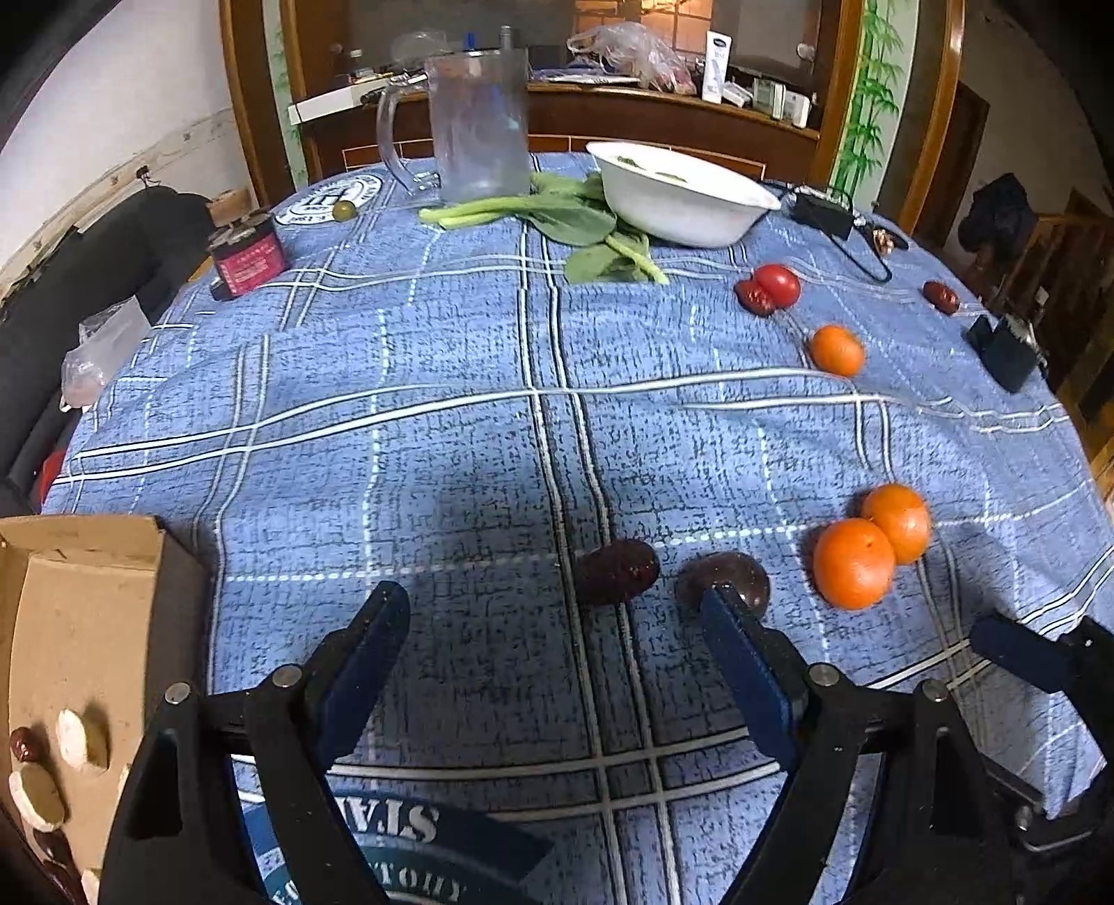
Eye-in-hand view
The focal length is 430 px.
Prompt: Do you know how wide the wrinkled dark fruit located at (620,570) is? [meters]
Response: The real-world width of the wrinkled dark fruit located at (620,570) is close to 0.019 meters.

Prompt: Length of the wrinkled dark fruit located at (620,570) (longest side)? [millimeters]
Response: The actual length of the wrinkled dark fruit located at (620,570) is close to 27 millimeters.

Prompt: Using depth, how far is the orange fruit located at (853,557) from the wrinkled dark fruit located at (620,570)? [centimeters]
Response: The Euclidean distance from the orange fruit located at (853,557) to the wrinkled dark fruit located at (620,570) measures 8.2 centimeters.

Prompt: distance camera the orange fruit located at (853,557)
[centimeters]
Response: Measured from the camera, the orange fruit located at (853,557) is 11.8 centimeters away.

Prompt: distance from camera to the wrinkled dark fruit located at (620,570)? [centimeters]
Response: In this image, the depth of the wrinkled dark fruit located at (620,570) is roughly 12.7 centimeters.

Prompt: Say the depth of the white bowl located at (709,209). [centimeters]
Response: From the lens, the white bowl located at (709,209) is about 23.2 centimeters away.

